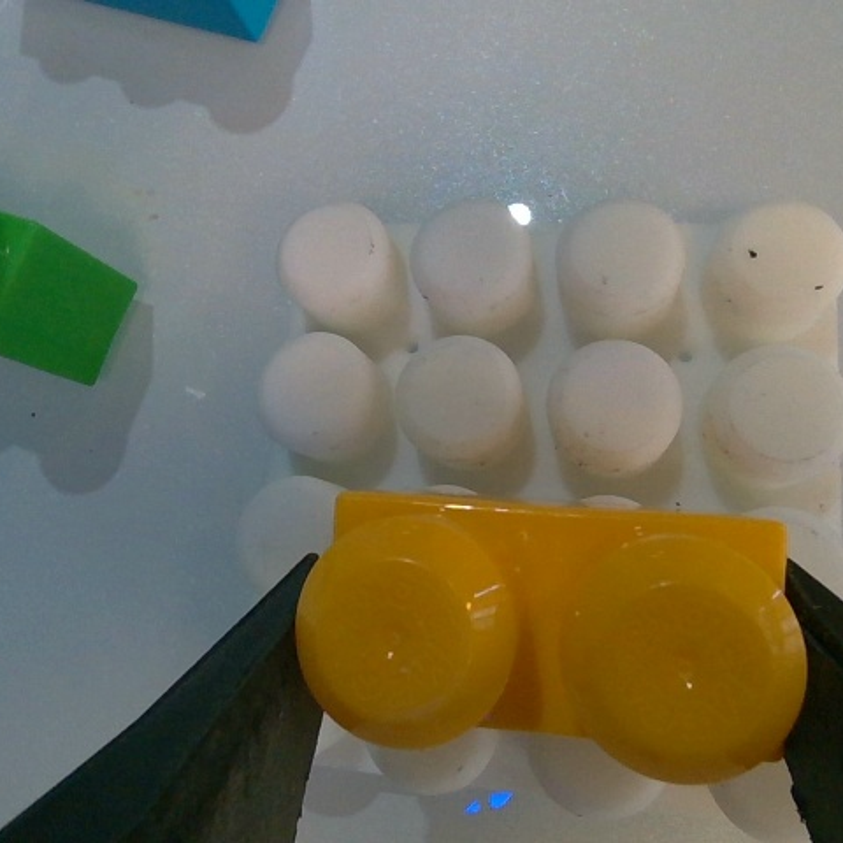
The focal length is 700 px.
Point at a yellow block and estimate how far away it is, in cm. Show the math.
Pixel: (636, 631)
Edge pixels: (299, 616), (803, 657)
Apparent span = sqrt((803 - 299)**2 + (657 - 616)**2) = 506 px
Real span ~ 5.5 cm
Depth = focal length * real span / apparent span = 700 * 5.5 / 506 = 7.6 cm
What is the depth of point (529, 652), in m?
0.09
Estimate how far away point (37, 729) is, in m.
0.18
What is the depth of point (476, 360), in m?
0.14
